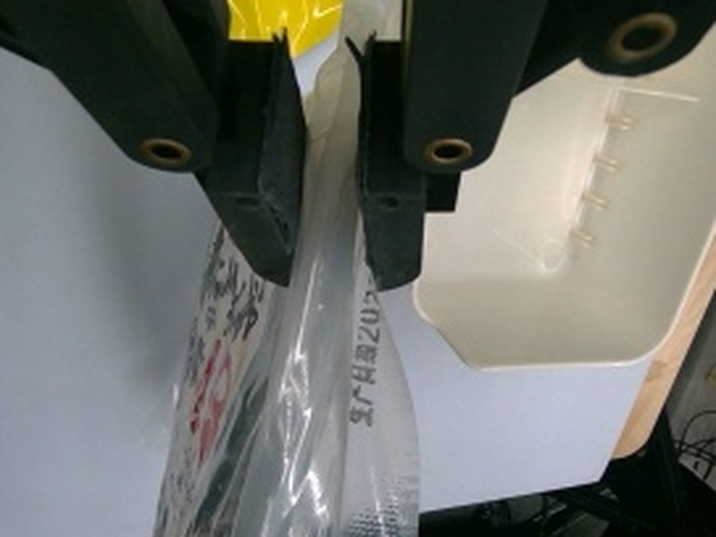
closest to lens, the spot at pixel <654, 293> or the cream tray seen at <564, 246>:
The spot at pixel <654, 293>
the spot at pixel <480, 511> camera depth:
1.476 m
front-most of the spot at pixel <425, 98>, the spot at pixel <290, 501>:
The spot at pixel <425, 98>
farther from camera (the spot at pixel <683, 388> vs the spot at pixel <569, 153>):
The spot at pixel <683, 388>
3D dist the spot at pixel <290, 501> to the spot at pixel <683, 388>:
1.700 m
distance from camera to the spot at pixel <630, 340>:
0.310 m
